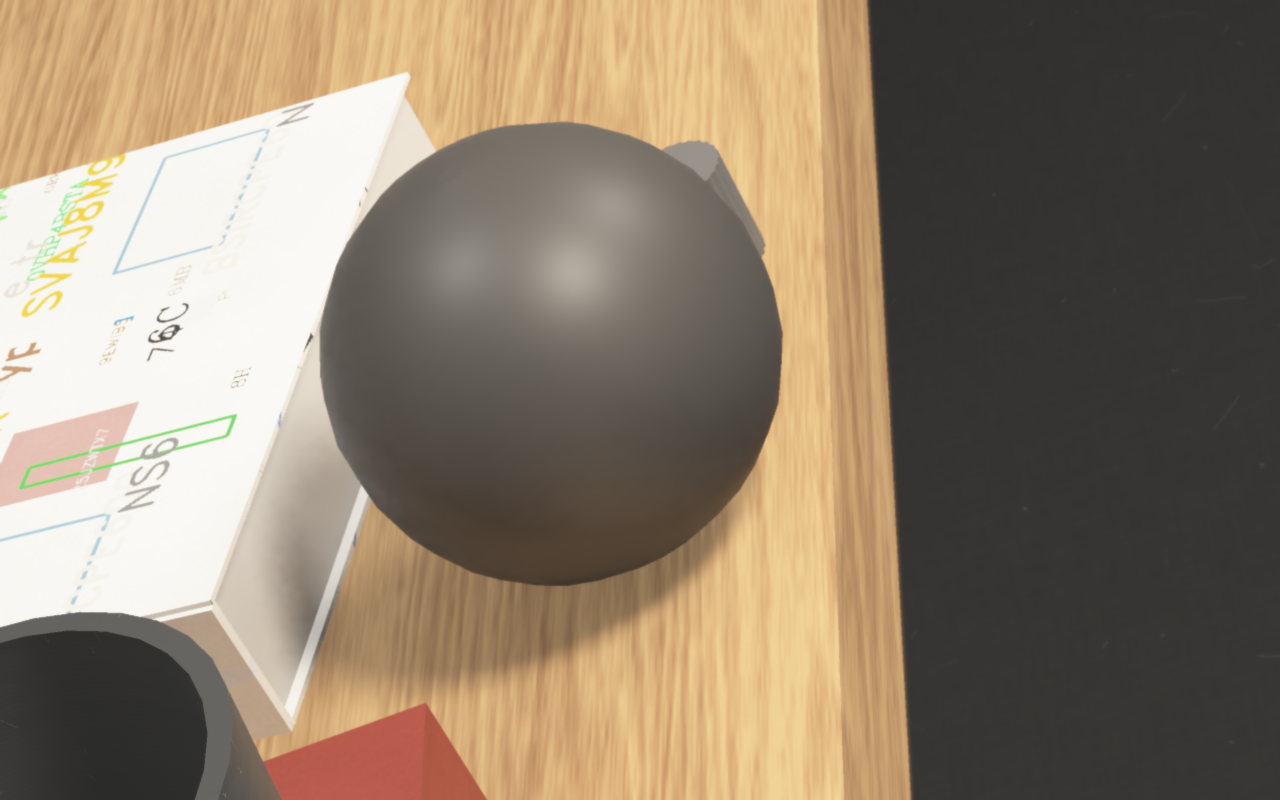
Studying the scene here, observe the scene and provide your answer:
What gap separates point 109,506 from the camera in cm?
60.7

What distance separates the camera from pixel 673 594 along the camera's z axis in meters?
0.574

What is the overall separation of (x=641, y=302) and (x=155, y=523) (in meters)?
0.097

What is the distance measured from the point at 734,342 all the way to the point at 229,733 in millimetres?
153

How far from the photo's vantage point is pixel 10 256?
68.6cm

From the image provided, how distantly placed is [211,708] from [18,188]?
0.980ft

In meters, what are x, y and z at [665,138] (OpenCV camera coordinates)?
(0.004, -0.044, 0.675)

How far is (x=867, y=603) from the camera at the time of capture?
1.893ft

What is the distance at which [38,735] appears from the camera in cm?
45.6

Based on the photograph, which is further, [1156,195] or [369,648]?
[1156,195]

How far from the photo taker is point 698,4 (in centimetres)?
70.7

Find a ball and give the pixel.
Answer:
[550, 353]

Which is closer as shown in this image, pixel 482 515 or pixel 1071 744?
pixel 482 515

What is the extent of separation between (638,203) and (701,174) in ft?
0.244

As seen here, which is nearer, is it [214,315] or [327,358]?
[327,358]

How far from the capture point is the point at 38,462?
24.69 inches

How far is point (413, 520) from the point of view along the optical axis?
56.0cm

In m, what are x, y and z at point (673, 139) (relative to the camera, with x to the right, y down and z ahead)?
(0.006, -0.044, 0.674)
